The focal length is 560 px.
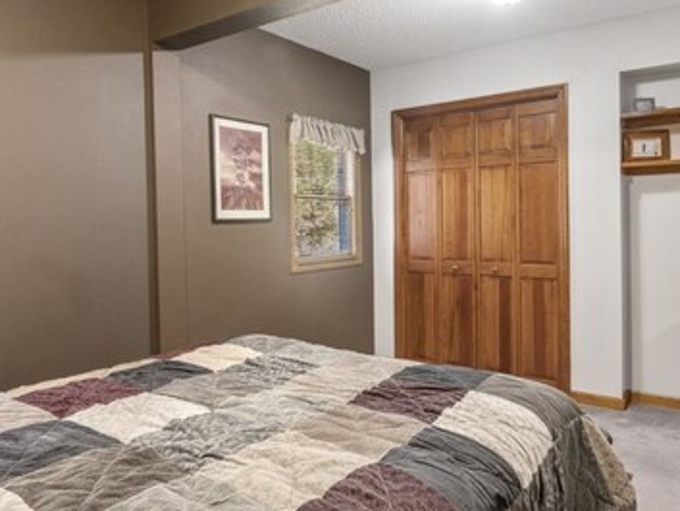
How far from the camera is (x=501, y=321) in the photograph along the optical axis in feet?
14.3

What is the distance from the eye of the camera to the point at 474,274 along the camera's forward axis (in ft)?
14.6

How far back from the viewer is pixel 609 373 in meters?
3.84

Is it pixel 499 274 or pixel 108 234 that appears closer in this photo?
pixel 108 234

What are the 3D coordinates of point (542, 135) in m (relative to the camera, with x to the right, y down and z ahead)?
(1.48, -0.88, 4.04)

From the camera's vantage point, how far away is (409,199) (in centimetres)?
478

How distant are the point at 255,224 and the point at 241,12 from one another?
148 cm

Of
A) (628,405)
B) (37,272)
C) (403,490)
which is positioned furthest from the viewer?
(628,405)

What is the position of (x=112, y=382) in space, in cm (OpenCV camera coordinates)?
(-81, 45, 206)

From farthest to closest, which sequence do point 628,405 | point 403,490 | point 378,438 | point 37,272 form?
point 628,405 → point 37,272 → point 378,438 → point 403,490

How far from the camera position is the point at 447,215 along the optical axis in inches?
180

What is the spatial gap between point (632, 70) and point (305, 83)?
2.25m

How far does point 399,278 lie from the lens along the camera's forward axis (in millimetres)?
4831

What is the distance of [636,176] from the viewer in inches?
150

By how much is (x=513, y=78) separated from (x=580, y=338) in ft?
6.34

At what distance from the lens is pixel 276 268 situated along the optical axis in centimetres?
393

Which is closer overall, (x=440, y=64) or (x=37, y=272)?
(x=37, y=272)

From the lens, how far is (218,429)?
5.28ft

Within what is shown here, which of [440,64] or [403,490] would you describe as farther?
[440,64]

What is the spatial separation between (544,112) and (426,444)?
3227 mm

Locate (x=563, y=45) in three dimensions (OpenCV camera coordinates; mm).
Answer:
(1567, -1476, 3825)

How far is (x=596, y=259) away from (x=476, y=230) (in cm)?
92

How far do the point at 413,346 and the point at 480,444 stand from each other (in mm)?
3339
